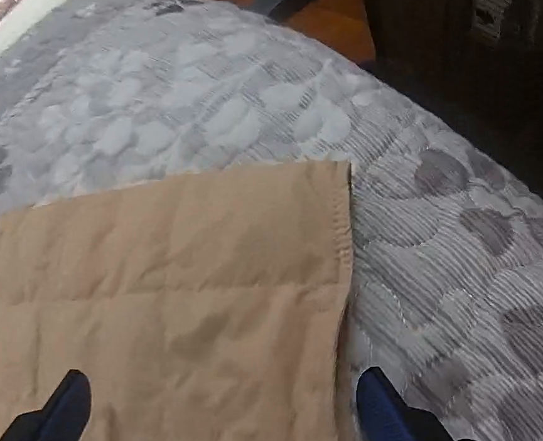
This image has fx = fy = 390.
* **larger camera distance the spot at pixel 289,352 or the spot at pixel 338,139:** The spot at pixel 338,139.
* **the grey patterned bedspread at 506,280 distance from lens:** 11.0 cm.
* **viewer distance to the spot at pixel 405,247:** 12.3 cm.
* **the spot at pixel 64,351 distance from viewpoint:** 13.1 cm.
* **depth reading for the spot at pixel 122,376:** 12.1 cm.
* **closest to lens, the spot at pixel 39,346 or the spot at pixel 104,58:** The spot at pixel 39,346.
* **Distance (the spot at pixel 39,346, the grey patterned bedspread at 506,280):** 18.1 cm.
